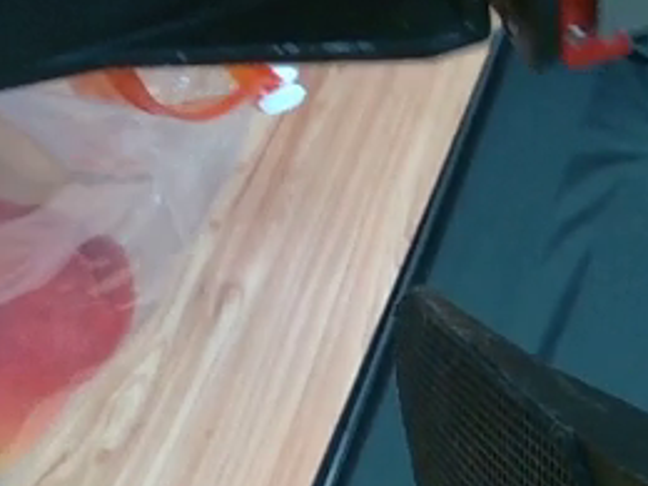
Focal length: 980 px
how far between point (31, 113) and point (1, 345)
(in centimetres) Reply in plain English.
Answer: The distance of point (31, 113) from point (1, 345) is about 8.5 cm.
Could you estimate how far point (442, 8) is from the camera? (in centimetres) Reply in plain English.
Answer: The distance between the lens and point (442, 8) is 12.5 cm.
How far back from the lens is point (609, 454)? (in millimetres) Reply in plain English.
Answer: The z-distance from the camera to point (609, 454) is 91 mm.
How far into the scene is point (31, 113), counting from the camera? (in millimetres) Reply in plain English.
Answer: Point (31, 113) is at a depth of 343 mm.
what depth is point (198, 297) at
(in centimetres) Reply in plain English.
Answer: The range from the camera to point (198, 297) is 35.7 cm.
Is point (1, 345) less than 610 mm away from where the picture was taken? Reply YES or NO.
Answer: YES
